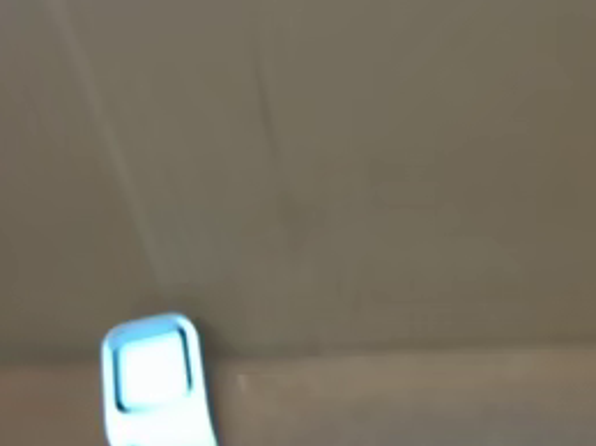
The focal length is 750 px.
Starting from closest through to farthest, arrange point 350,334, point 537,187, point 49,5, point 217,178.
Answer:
point 49,5, point 537,187, point 217,178, point 350,334

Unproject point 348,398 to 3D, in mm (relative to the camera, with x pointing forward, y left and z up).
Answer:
(739, -52, -176)

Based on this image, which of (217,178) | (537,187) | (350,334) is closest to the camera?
(537,187)

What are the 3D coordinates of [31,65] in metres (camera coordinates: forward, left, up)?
(0.608, 0.203, 0.121)

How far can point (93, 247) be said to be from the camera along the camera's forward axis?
0.73 metres

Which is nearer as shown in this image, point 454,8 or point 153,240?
point 454,8

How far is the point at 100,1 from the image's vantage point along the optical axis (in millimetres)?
563

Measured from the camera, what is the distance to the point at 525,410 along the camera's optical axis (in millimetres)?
685

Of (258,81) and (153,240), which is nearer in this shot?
(258,81)

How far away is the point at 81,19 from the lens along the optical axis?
575 millimetres

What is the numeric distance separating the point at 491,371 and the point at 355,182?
250 mm

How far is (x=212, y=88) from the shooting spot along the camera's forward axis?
23.51 inches

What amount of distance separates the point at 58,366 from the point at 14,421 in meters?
0.07

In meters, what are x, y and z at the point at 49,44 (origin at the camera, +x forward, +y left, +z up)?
(0.593, 0.185, 0.134)

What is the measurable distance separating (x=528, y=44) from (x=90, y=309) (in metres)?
0.51

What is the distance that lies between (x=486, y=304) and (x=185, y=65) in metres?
0.36

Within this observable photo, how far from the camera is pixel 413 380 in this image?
2.423 ft

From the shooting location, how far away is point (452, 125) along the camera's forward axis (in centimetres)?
58.7

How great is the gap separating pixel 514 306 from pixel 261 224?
258 mm

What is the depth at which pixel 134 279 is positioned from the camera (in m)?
0.75

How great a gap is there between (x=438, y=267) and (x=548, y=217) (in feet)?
0.37

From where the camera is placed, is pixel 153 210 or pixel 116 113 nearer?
pixel 116 113

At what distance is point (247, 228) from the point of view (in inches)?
27.14
